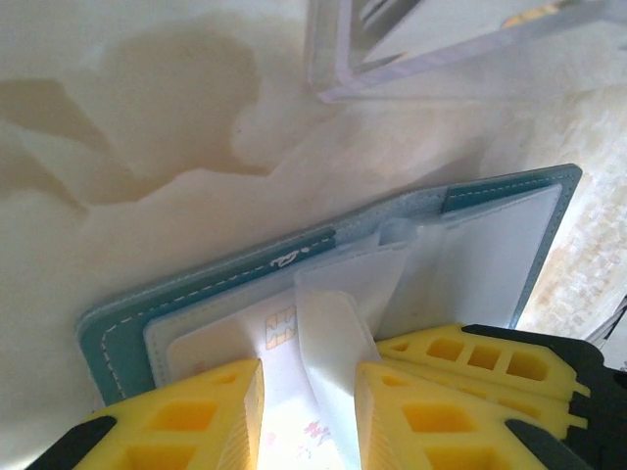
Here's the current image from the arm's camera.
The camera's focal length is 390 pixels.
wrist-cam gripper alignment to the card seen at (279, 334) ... Left 0.8 cm, then up 0.8 cm.
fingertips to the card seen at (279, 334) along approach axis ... 0.7 cm.
